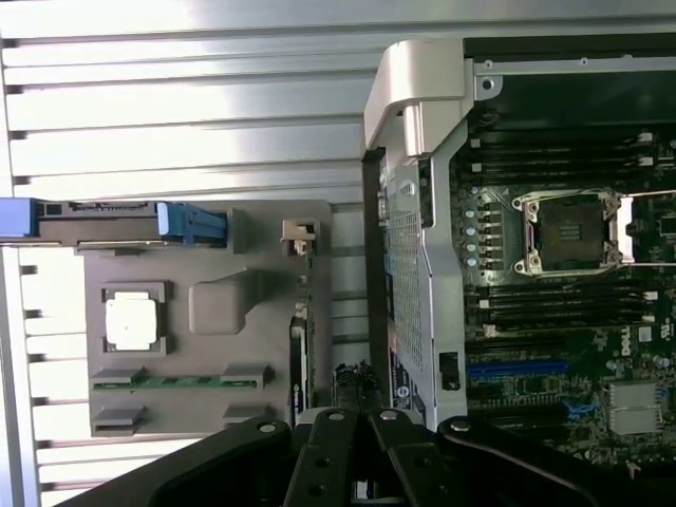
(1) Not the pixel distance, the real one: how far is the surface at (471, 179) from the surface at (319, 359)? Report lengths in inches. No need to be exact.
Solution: 8 inches
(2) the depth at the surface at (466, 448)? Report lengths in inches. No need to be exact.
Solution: 4 inches
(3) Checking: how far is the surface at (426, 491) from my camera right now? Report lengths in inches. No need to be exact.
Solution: 3 inches
